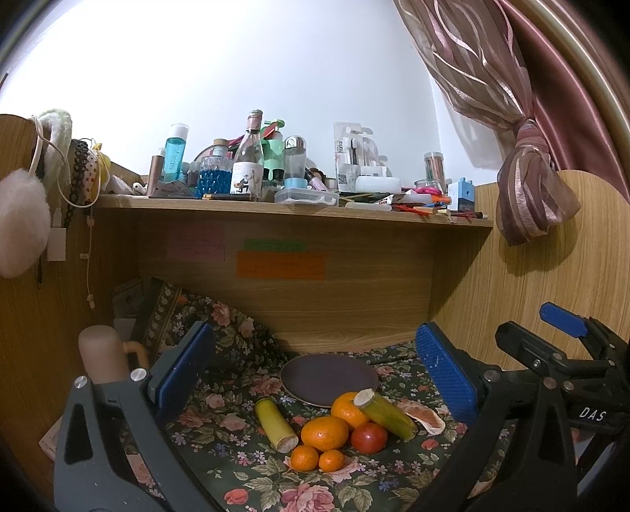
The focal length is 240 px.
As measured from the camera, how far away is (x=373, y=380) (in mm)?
426

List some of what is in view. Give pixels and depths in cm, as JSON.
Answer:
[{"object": "small red tomato", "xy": [369, 437], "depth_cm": 24.1}, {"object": "large round orange", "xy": [325, 433], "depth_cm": 24.2}, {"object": "short yellow-green cut stalk", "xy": [276, 424], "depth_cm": 27.3}, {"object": "wooden shelf", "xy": [276, 209], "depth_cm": 32.7}]

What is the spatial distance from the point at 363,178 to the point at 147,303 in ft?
1.442

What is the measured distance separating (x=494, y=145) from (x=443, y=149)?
21.2 centimetres

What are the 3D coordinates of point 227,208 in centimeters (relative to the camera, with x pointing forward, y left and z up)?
(31.5, 12.1, 6.3)

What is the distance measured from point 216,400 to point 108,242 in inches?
13.86

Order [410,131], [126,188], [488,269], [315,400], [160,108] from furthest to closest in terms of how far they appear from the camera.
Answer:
[410,131] → [160,108] → [488,269] → [315,400] → [126,188]

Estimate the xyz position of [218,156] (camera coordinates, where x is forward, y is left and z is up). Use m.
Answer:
(0.347, 0.156, 0.158)

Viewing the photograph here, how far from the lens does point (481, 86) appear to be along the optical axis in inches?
11.41

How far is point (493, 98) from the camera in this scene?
11.15 inches

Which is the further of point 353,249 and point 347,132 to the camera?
point 353,249

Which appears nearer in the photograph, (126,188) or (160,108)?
(126,188)

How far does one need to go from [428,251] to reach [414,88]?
1.741 ft

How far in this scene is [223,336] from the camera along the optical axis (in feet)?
1.392

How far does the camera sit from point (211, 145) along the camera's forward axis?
50.1cm

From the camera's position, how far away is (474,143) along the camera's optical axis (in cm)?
48.3

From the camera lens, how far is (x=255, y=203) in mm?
319

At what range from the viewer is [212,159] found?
343 millimetres
